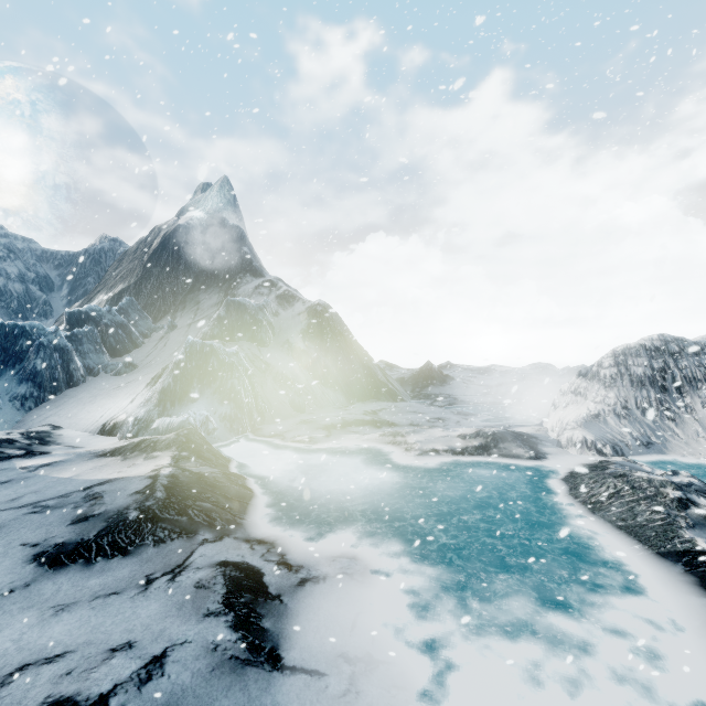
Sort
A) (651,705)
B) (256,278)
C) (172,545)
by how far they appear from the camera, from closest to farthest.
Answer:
(651,705)
(172,545)
(256,278)

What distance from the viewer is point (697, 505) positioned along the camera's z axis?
820cm

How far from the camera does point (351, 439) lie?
61.2 ft

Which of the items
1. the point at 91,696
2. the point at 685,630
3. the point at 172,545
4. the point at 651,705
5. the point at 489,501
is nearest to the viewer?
the point at 91,696

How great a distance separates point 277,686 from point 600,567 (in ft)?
21.7

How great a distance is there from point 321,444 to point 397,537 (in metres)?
9.62

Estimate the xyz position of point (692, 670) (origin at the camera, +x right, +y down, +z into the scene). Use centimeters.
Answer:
(459, 429, 477)

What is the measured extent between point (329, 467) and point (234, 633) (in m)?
9.88

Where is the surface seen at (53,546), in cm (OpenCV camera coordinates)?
(-621, 401, 732)

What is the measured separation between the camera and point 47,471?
1286cm

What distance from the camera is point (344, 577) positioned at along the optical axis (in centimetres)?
673

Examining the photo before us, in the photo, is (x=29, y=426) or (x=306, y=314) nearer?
(x=29, y=426)

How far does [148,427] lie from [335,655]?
18202mm

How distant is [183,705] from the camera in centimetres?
401

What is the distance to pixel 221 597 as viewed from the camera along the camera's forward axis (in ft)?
18.9

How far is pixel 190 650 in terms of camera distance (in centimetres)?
473

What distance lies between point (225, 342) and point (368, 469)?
20.1 metres

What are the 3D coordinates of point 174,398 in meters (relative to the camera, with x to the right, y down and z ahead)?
(-10.78, 2.77, 21.36)

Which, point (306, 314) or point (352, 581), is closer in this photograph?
point (352, 581)

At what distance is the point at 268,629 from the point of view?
5309 mm

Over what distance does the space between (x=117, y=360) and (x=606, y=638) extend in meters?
36.8

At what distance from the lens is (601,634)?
548 cm

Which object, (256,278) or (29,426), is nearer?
(29,426)
